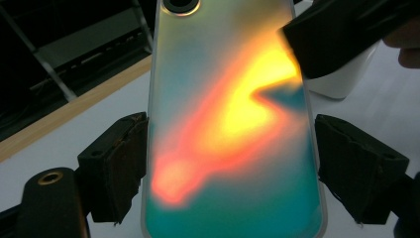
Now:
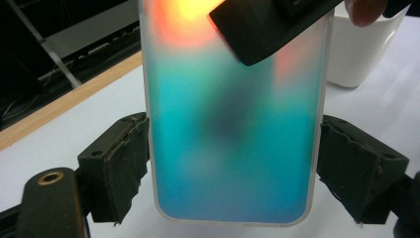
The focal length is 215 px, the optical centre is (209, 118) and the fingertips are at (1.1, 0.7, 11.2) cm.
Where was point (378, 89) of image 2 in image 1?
[364, 100]
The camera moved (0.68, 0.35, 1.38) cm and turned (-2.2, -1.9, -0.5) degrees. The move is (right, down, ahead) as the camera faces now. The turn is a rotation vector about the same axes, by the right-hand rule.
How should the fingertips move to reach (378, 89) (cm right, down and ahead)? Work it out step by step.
Match in image 1: (364, 100)
Lens distortion: small
Corrected for the turn = (364, 100) rotated by (2.2, 1.9, 0.5) degrees = (376, 93)
Shift in y = 93 − 89 = 4 px, too small to triangulate
Depth by eye ≈ 27.3 cm
Right of the camera ≈ 21.8 cm
Down from the camera ≈ -3.7 cm
Offset = (right, down, depth) − fingertips = (21.8, -3.7, 27.3) − (1.1, 0.7, 11.2) = (20.7, -4.4, 16.1) cm
Is that point where the fingertips would close? no
